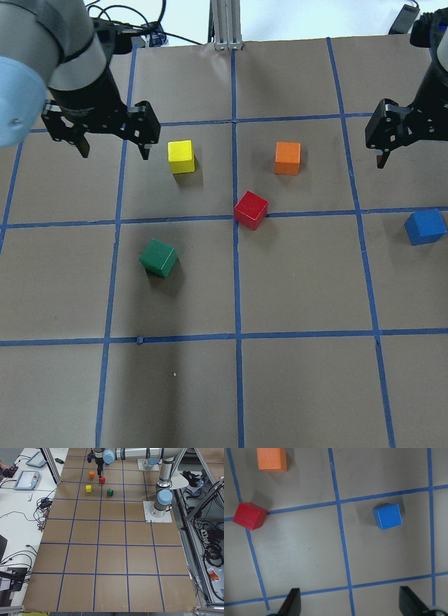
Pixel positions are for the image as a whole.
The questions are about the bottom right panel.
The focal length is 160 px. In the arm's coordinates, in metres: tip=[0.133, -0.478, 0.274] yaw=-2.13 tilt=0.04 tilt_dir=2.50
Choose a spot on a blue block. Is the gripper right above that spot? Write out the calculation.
Blue block: at (387, 516)
Where the gripper would land: (341, 539)
Offset right in the image ≈ 0.106 m
Offset up in the image ≈ 0.063 m
Image right, in the arm's axes = (cos(yaw), sin(yaw)) = (cos(-2.13), sin(-2.13)) = (-0.531, -0.848)
Image up, in the arm's axes = (-sin(yaw), cos(yaw)) = (0.848, -0.531)
Move = offset right × image right + offset up × image up = 0.106 × (-0.531, -0.848) + 0.063 × (0.848, -0.531) = (-0.003, -0.123) m
New position = tip + move = (0.133, -0.478) + (-0.003, -0.123) = (0.130, -0.601) m
Length of the move = √((-0.003)² + (-0.123)²) = 0.123 m
Lined up (within 0.02 m)? 0.123 ≥ 0.02, so no
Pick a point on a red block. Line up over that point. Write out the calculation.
Red block: at (249, 516)
Where the gripper would land: (341, 539)
Offset right in the image ≈ -0.214 m
Offset up in the image ≈ 0.067 m
Image right, in the arm's axes = (cos(yaw), sin(yaw)) = (cos(-2.13), sin(-2.13)) = (-0.531, -0.848)
Image up, in the arm's axes = (-sin(yaw), cos(yaw)) = (0.848, -0.531)
Move = offset right × image right + offset up × image up = -0.214 × (-0.531, -0.848) + 0.067 × (0.848, -0.531) = (0.170, 0.146) m
New position = tip + move = (0.133, -0.478) + (0.170, 0.146) = (0.303, -0.332) m
Length of the move = √(0.170² + 0.146²) = 0.224 m
Lined up before moving (within 0.02 m)? 0.224 ≥ 0.02, so no
